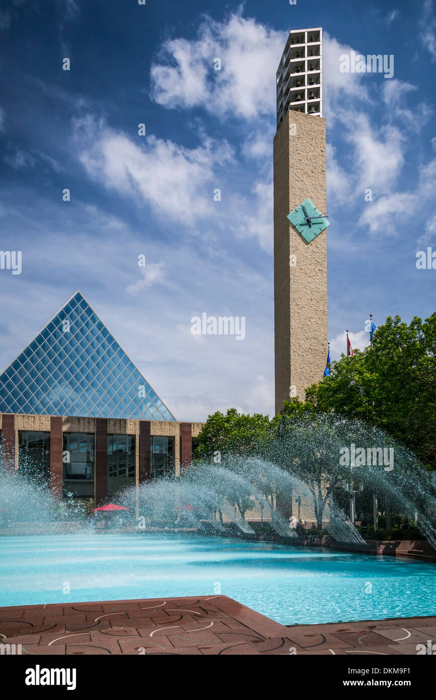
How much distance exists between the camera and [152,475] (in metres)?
53.8

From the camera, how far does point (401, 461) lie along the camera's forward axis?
22219mm

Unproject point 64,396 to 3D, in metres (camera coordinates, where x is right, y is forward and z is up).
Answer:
(-19.02, 70.00, -5.71)

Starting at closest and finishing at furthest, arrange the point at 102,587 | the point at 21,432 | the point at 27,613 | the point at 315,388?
the point at 27,613
the point at 102,587
the point at 315,388
the point at 21,432

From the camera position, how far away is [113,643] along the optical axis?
644 cm

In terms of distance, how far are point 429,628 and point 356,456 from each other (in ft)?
56.7

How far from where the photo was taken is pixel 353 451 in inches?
963

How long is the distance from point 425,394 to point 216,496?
75.2 feet

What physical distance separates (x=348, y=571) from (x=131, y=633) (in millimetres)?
10952

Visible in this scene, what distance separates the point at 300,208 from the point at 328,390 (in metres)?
31.2

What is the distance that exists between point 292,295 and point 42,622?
4682 centimetres

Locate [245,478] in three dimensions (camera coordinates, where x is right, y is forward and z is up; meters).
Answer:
(1.82, 36.69, -8.33)

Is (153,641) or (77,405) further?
(77,405)

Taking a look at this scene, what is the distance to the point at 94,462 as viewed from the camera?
2062 inches

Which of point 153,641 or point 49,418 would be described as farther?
point 49,418

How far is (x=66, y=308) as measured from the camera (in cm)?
7550

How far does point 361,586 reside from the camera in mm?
13383

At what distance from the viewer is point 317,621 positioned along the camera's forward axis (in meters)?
9.24

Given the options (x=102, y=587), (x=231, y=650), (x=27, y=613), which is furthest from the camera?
(x=102, y=587)

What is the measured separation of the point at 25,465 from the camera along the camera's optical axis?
160 ft

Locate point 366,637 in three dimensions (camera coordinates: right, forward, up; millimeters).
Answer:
(1732, 6594, -3362)

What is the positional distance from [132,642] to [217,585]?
6.14 meters

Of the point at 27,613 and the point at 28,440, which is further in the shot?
the point at 28,440
